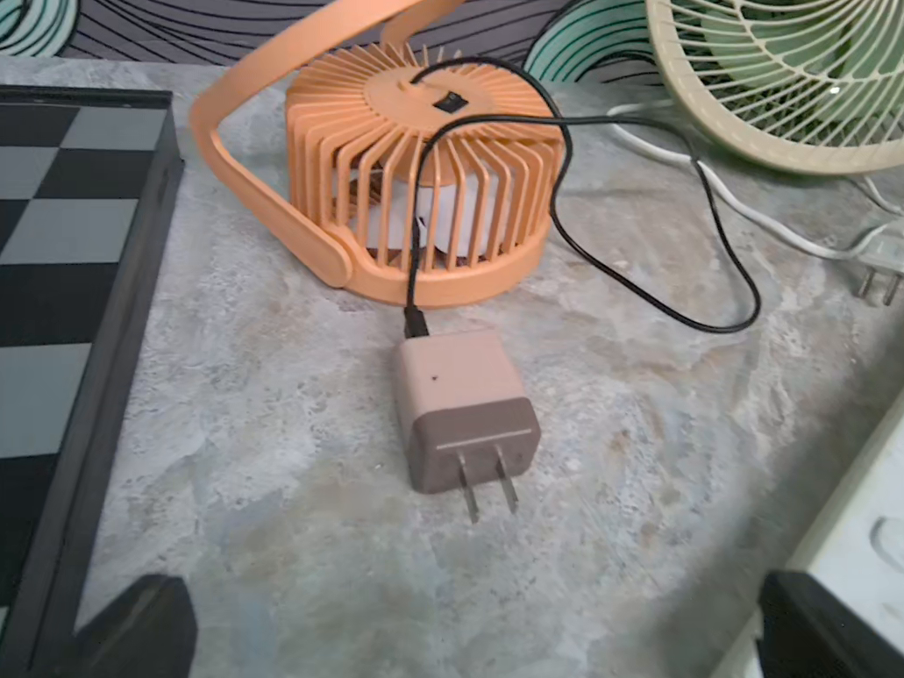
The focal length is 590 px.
Input: Compute the displacement from the fingertips to the orange fan at <365, 97> in the end-effector frame. A rough figure will do.
Output: 5 centimeters to the left, 3 centimeters up and 20 centimeters forward, relative to the hand.
